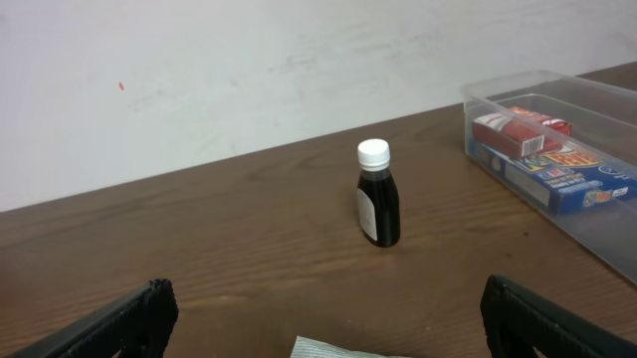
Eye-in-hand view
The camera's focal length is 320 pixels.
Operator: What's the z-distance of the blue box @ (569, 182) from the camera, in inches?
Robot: approximately 12.1 inches
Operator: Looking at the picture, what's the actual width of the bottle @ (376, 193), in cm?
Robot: approximately 3.9 centimeters
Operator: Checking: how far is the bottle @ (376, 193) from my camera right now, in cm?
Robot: approximately 31.3 centimeters
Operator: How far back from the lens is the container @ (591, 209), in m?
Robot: approximately 0.283 meters
